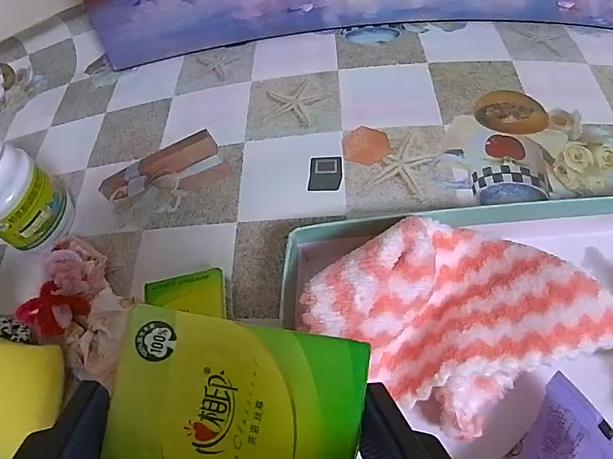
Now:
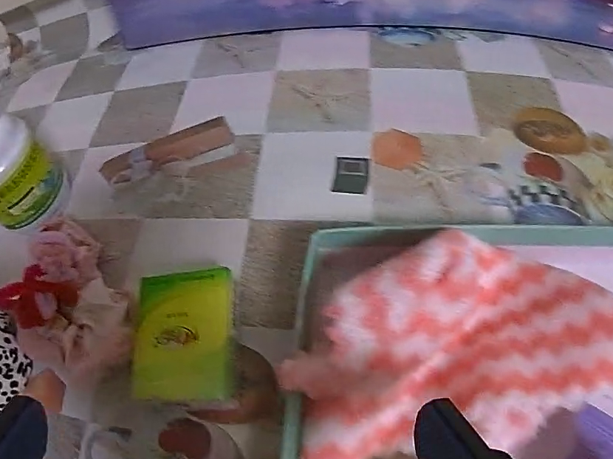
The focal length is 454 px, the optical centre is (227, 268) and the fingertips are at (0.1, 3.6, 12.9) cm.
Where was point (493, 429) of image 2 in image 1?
[460, 393]
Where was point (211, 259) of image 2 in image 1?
[205, 262]
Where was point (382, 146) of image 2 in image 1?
[352, 144]
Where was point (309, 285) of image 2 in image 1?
[288, 278]
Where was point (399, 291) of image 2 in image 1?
[362, 277]
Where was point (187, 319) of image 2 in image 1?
[187, 317]
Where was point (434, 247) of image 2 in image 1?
[391, 235]
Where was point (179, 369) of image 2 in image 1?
[183, 363]
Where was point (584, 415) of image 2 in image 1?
[546, 376]
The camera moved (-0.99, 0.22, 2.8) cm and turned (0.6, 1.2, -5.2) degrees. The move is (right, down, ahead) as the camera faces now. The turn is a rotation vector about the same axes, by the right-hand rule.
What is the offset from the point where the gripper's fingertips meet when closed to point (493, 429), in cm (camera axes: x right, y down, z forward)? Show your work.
Match in image 1: (460, 393)
Lens distortion: too large to triangulate
Depth ≈ 13.8 cm
Right of the camera ≈ 9.8 cm
Down from the camera ≈ 5.9 cm
Offset = (right, down, depth) − fingertips = (9.8, 5.9, 13.8) − (0.1, 3.6, 12.9) = (9.7, 2.3, 0.9) cm
Between the fingers? no
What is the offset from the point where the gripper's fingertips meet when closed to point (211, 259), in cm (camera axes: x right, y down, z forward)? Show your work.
Match in image 1: (205, 262)
Lens distortion: small
With the camera's turn undone = (205, 262) rotated by (-0.6, -1.2, 5.2) degrees = (196, 264)
Disparity in x = 196 − 211 = -15 px
Pixels from centre = 196 − 227 = -31 px
Depth = (focal length × move right − pixels from centre × move ahead) ÷ disparity = (454 × (-0.99) − (-31) × 2.8) ÷ (-15) = (-449.46 − (-86.8)) ÷ (-15) = -362.66 ÷ (-15) = 24.2 cm
Right of the camera = (x − centre x) × depth ÷ focal length = (211 − 227) × 24.2 ÷ 454 = -0.9 cm
Down from the camera = (y − centre y) × depth ÷ focal length = (259 − 268) × 24.2 ÷ 454 = -0.5 cm
Offset = (right, down, depth) − fingertips = (-0.9, -0.5, 24.2) − (0.1, 3.6, 12.9) = (-1.0, -4.1, 11.3) cm
Between the fingers? no
